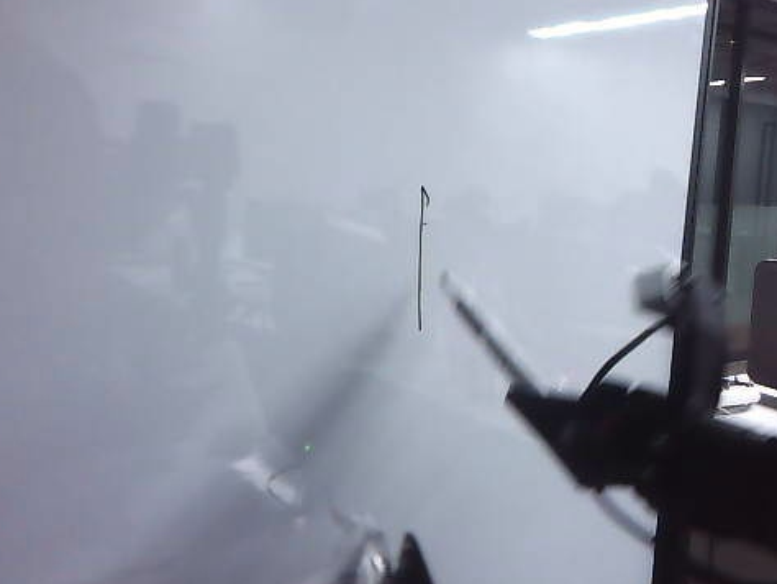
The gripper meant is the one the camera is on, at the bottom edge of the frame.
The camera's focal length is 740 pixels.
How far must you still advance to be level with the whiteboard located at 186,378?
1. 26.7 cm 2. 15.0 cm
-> 1
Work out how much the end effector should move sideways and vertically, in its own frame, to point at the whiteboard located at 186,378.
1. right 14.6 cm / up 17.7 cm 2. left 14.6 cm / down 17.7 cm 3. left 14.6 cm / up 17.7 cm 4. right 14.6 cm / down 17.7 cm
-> 2
